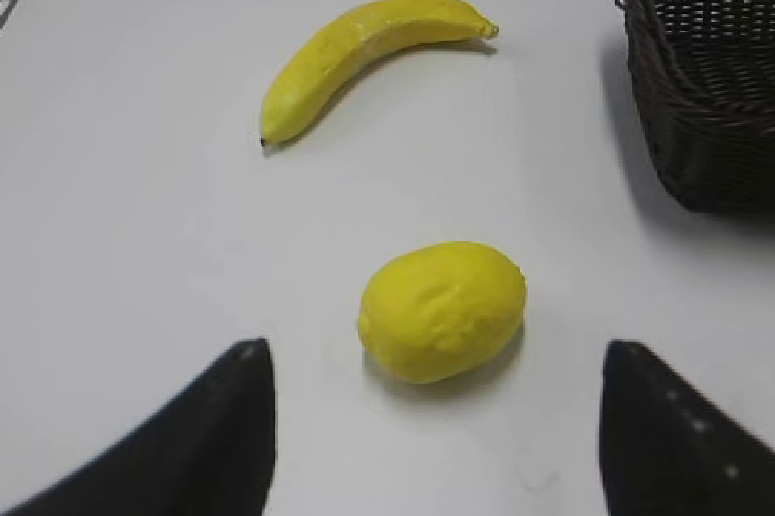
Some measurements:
### If this photo were rotated 180 degrees, which would then sit nearer the bottom edge, the rounded yellow fruit at (439, 309) or the banana at (366, 56)?
The banana

### Is `depth(the banana at (366, 56)) - depth(the rounded yellow fruit at (439, 309))` negative or positive?
Positive

